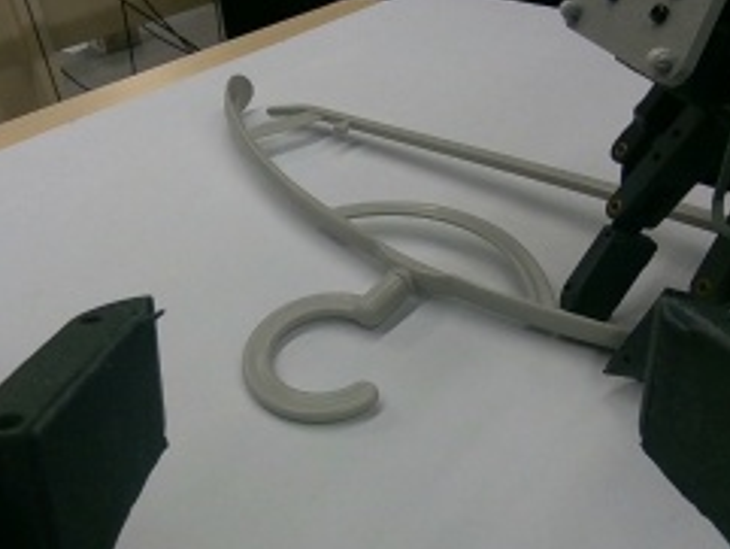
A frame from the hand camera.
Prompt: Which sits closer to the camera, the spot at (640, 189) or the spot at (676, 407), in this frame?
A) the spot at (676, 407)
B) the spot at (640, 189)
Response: A

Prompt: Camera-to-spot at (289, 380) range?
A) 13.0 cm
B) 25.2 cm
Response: B

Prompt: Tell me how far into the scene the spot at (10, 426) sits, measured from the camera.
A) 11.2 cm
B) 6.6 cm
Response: B

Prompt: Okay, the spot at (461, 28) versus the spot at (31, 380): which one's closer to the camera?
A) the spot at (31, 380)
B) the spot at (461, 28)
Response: A

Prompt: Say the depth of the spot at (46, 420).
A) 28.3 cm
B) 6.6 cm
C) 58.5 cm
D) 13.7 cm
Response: B

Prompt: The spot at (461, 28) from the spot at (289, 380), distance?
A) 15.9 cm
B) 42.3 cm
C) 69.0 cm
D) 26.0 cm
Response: B

